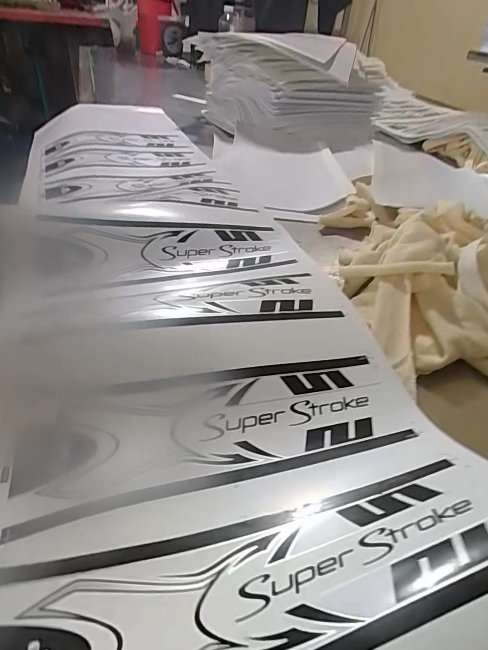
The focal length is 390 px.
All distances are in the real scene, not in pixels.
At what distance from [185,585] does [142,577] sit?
2.4cm

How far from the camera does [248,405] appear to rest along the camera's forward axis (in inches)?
11.47

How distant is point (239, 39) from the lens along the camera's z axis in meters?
0.777

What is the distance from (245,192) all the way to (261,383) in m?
0.601

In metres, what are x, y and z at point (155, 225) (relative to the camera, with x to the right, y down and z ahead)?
(-0.101, -0.115, 0.449)

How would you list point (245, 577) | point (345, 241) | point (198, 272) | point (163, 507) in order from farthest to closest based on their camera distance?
1. point (345, 241)
2. point (198, 272)
3. point (163, 507)
4. point (245, 577)

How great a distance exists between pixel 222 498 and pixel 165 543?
0.042 m

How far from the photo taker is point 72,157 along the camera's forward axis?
2.232ft

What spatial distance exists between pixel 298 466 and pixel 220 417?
0.064 meters

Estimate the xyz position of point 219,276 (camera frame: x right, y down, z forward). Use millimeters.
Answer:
(-27, -52, 421)

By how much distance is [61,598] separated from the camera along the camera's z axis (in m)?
0.196

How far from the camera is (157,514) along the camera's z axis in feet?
0.763

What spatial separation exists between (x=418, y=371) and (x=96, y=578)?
11.41 inches

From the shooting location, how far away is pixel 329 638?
0.544ft

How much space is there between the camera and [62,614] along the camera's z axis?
0.191 meters

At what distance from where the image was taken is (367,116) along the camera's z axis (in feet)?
3.037

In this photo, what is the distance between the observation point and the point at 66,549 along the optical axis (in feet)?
0.704

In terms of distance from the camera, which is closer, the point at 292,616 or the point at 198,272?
the point at 292,616

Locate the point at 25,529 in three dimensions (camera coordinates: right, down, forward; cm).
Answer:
(-12.4, 11.6, 22.2)

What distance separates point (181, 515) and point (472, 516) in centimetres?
15.9

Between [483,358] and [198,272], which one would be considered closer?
[483,358]

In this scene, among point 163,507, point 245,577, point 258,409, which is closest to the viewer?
point 245,577

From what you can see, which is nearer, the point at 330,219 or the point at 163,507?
the point at 163,507
